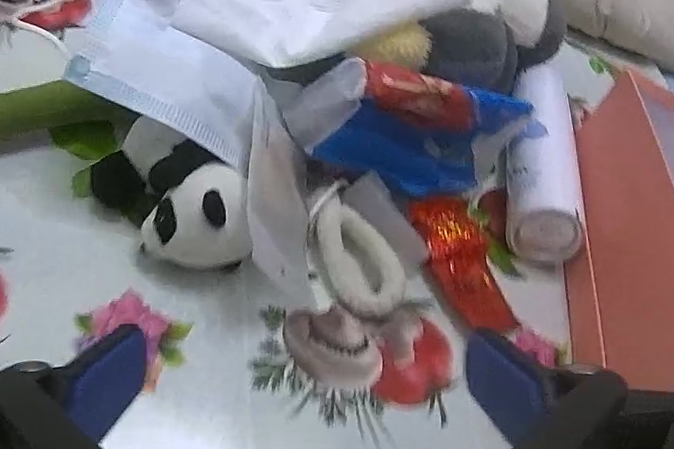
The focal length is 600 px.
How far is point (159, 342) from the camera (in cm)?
29.0
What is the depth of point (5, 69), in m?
0.368
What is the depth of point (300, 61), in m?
0.336
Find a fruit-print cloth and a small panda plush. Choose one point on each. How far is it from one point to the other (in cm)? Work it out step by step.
Fruit-print cloth: pixel (1, 266), depth ~ 28.4 cm
Small panda plush: pixel (161, 173), depth ~ 30.4 cm
Offset across the image ~ 9.8 cm
Depth offset = 30.4 - 28.4 = 2.0 cm
Total distance = sqrt(offset across the image**2 + depth offset**2) = sqrt(9.8**2 + 2.0**2) = 10.0 cm
